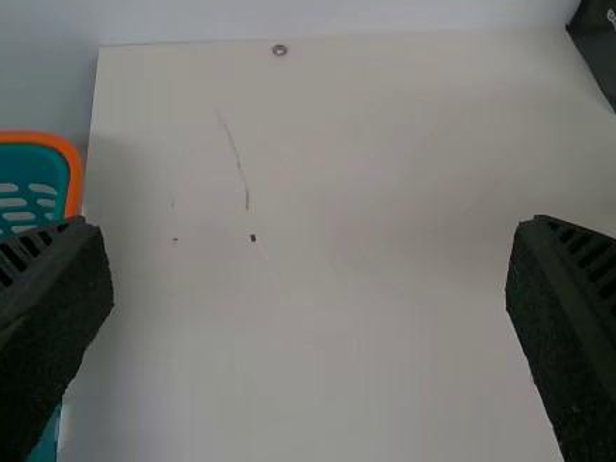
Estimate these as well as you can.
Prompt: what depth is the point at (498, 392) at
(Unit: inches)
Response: 14.7 inches.

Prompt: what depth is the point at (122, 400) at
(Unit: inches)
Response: 14.5 inches.

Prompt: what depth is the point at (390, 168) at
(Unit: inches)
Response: 18.2 inches.

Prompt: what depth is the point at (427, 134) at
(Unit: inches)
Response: 19.0 inches.

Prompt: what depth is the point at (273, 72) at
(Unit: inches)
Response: 20.2 inches.

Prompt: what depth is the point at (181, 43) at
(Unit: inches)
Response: 20.8 inches.

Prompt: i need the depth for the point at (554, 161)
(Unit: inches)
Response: 18.6 inches.

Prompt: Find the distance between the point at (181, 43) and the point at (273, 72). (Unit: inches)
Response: 3.8 inches.

